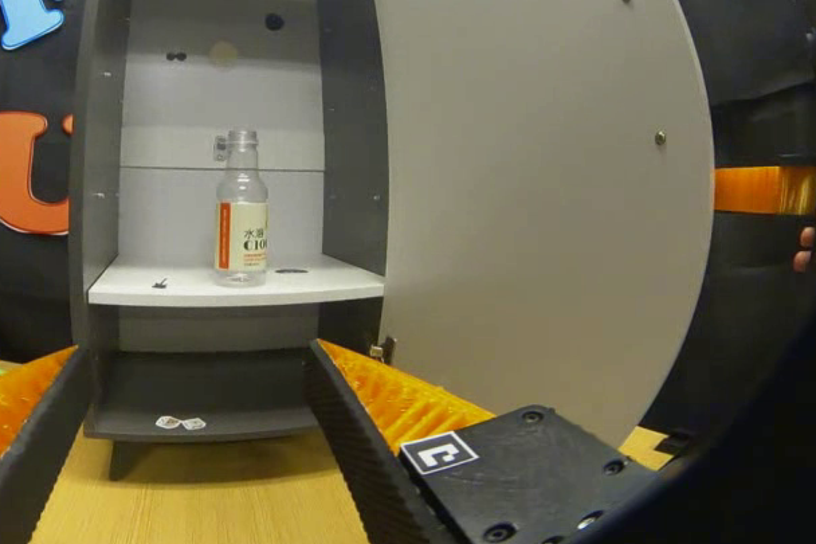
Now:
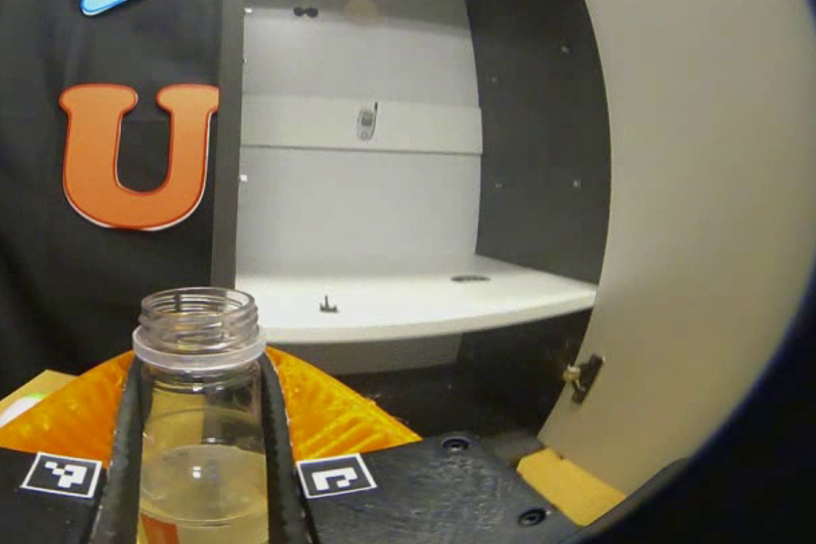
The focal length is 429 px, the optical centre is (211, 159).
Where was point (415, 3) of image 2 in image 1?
[272, 44]
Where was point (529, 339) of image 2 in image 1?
[355, 321]
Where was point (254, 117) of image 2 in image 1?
[130, 144]
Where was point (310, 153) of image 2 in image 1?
[175, 172]
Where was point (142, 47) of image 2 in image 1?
[51, 79]
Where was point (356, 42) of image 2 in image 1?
[216, 80]
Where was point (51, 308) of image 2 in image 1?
out of view
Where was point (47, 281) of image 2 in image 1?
out of view
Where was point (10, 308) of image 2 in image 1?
out of view
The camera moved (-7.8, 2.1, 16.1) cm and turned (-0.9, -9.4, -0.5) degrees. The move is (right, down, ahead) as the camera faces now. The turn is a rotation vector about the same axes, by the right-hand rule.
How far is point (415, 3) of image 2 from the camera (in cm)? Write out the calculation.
Same point in image 1: (272, 44)
Lens distortion: too large to triangulate
Depth ~ 57.6 cm
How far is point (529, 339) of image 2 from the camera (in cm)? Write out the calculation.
Same point in image 1: (355, 321)
Lens distortion: too large to triangulate
Depth ~ 35.7 cm
